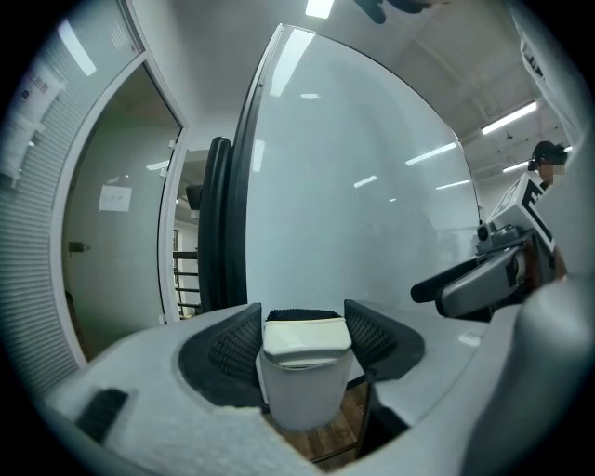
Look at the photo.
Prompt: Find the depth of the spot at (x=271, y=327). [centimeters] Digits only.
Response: 6.7

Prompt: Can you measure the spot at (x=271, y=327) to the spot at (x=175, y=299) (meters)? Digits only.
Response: 1.656

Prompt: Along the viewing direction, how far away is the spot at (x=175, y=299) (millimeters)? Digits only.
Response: 1039

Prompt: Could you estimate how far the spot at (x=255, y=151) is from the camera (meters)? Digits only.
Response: 0.130

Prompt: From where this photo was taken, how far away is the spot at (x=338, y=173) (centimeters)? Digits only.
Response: 15.8

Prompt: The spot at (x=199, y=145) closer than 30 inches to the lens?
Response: nope

